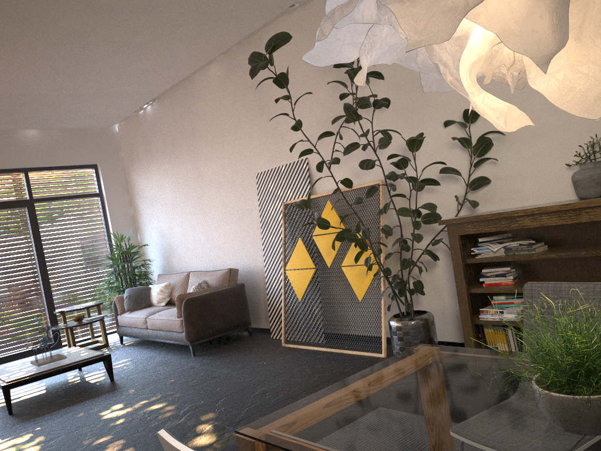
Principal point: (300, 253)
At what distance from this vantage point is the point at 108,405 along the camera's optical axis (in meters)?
4.69

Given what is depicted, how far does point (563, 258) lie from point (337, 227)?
193cm

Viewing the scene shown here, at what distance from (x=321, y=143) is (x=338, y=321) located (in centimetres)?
193

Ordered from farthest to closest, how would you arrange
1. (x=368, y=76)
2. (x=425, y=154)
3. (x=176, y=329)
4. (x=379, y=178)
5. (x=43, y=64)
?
(x=176, y=329) → (x=43, y=64) → (x=379, y=178) → (x=425, y=154) → (x=368, y=76)

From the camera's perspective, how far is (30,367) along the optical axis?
18.0ft

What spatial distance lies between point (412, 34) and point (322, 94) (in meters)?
4.43

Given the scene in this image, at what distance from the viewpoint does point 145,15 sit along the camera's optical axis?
186 inches

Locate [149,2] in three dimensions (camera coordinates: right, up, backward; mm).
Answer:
(-1302, 2171, -4479)

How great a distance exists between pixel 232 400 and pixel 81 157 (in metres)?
6.10

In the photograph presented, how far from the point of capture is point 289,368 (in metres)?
4.89

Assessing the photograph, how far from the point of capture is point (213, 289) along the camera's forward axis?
21.2 feet

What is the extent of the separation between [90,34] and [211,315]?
3235 mm

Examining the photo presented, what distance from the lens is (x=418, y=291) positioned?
423 cm

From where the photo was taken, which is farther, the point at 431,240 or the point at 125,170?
the point at 125,170

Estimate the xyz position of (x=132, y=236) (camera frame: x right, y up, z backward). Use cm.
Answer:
(-270, 28, -836)

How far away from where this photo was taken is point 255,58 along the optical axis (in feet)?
14.6

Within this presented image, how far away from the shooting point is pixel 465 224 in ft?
12.8

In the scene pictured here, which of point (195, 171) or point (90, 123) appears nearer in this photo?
point (195, 171)

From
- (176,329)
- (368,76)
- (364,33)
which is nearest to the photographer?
(364,33)

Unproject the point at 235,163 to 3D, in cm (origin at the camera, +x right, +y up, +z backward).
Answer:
(-84, 116, -668)

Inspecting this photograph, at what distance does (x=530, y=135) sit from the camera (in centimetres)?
384

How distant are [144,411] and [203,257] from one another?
140 inches

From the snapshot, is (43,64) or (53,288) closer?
(43,64)
